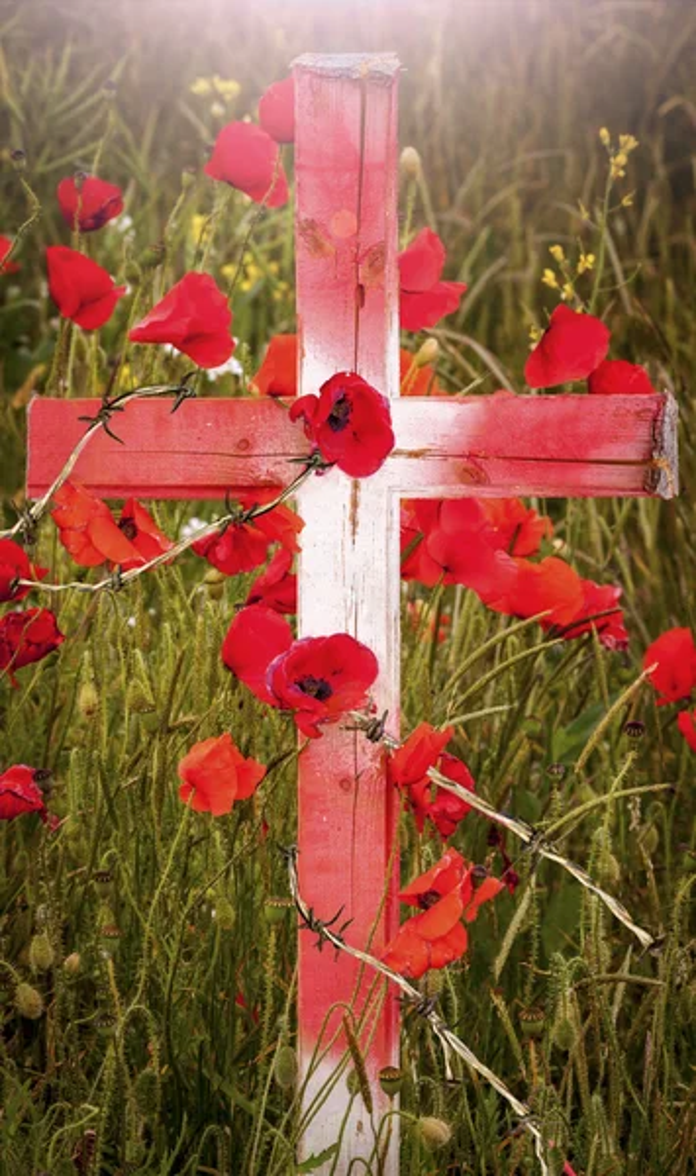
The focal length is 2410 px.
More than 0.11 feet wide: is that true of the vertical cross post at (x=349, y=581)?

Yes.

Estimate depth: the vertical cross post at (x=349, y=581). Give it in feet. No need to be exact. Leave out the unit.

5

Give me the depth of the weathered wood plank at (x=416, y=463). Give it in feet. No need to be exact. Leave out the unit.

5

